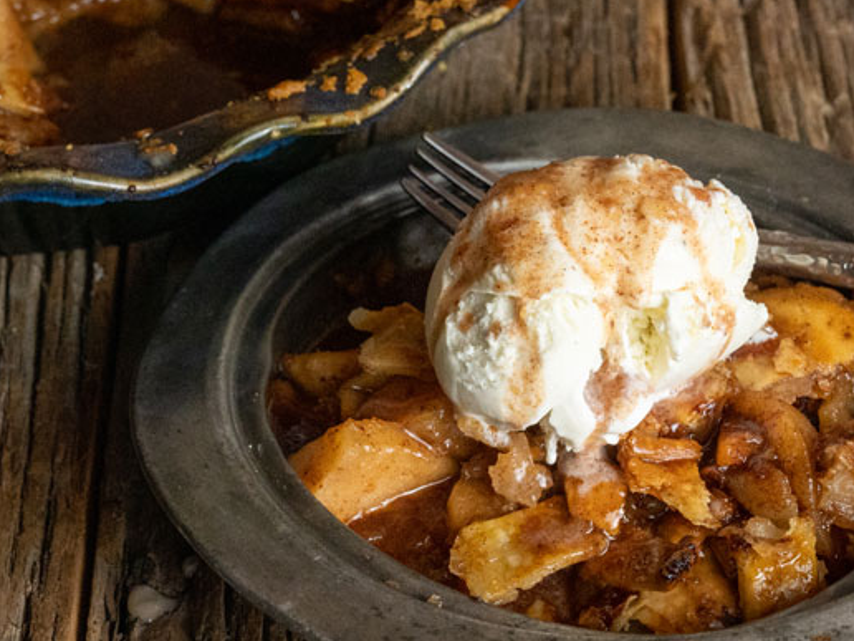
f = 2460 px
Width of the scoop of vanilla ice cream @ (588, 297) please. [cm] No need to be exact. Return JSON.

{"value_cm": 7}

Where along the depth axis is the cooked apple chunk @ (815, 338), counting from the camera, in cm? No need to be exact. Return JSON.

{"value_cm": 55}

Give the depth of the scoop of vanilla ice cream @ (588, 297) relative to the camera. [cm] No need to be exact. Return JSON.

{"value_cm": 52}

